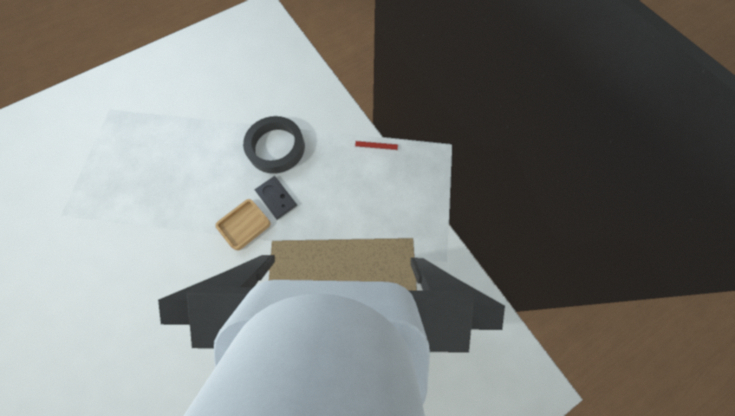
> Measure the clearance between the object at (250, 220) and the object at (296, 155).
Around 6 cm
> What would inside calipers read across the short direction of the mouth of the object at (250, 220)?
Around 5 cm
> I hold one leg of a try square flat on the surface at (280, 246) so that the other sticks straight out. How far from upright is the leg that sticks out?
Around 0°
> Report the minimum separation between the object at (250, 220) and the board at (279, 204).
Around 1 cm
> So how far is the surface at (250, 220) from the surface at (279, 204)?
Around 5 cm
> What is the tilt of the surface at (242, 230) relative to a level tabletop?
Around 0°
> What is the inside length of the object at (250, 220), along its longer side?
Around 6 cm
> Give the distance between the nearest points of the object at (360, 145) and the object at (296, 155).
Around 9 cm
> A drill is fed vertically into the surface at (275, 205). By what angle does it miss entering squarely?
Around 0°
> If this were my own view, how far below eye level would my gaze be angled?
Around 70°
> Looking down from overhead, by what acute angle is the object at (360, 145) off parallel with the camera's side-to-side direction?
Around 6°
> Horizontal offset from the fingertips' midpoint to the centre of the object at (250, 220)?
Around 23 cm
